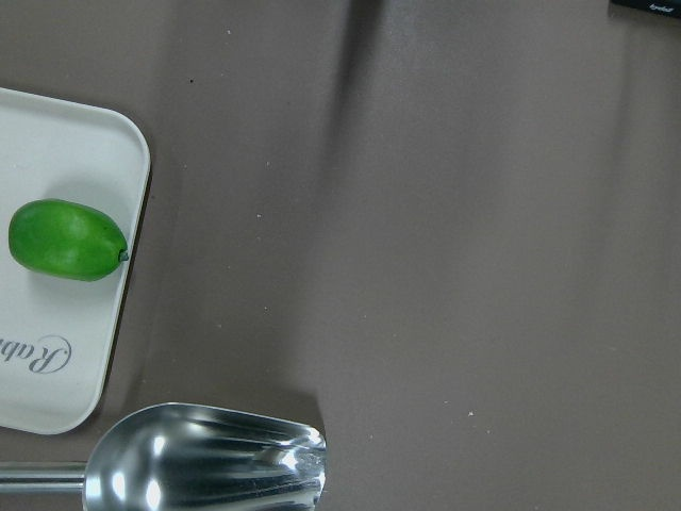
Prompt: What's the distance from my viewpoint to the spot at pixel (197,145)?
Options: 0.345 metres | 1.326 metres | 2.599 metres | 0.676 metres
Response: 0.345 metres

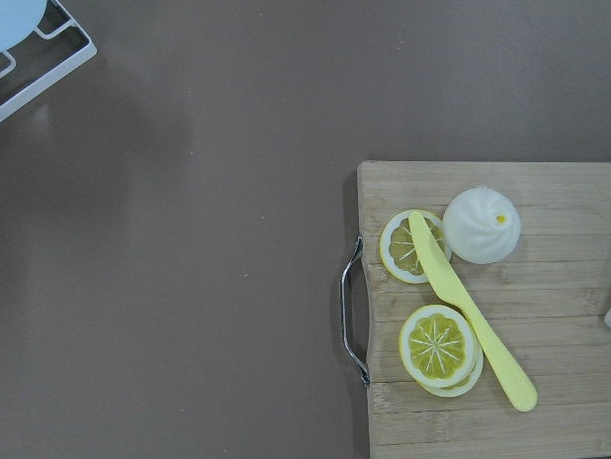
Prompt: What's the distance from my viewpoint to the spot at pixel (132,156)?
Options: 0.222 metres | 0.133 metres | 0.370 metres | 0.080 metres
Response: 0.370 metres

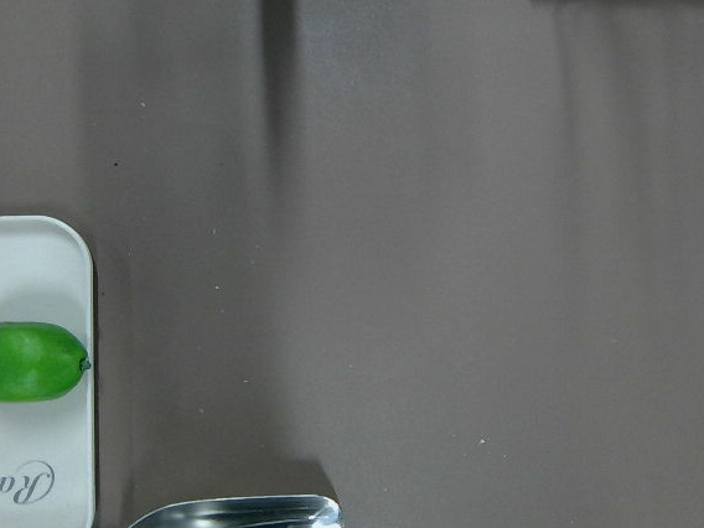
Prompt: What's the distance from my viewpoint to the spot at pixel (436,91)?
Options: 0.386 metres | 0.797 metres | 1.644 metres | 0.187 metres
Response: 0.386 metres

